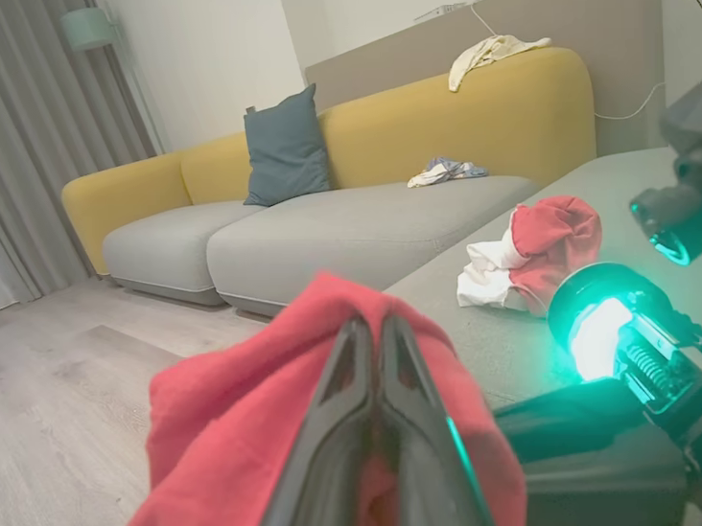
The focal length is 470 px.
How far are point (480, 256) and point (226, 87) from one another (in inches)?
107.38

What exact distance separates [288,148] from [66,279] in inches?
94.21

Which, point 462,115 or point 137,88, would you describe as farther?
point 137,88

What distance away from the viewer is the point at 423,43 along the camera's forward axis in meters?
1.814

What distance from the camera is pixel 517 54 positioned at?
1.467 metres

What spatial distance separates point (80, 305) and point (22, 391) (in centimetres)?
107.9

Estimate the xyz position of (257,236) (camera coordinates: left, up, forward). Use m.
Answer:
(0.309, 0.089, 1.592)

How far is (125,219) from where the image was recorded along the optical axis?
9.453 ft

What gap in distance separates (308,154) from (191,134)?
1837 millimetres

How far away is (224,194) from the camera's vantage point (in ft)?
9.061

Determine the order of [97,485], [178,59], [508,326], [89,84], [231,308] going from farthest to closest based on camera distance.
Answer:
[89,84] > [178,59] > [231,308] > [97,485] > [508,326]

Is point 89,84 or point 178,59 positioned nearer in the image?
point 178,59

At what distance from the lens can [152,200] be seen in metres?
2.951

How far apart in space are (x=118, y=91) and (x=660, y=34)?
3.641 meters

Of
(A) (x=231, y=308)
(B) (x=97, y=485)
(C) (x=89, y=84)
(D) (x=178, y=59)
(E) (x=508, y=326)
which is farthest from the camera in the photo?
(C) (x=89, y=84)

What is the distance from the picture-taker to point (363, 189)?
1673 millimetres

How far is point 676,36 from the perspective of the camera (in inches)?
53.51

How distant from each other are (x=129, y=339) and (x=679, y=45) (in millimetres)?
2240

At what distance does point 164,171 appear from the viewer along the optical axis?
2.975 m

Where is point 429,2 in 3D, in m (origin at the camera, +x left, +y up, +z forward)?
(-0.347, 1.167, 2.094)

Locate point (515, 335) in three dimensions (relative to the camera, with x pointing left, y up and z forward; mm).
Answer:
(-179, -80, 502)

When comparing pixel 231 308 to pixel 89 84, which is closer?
pixel 231 308

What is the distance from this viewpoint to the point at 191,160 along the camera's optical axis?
2913 mm
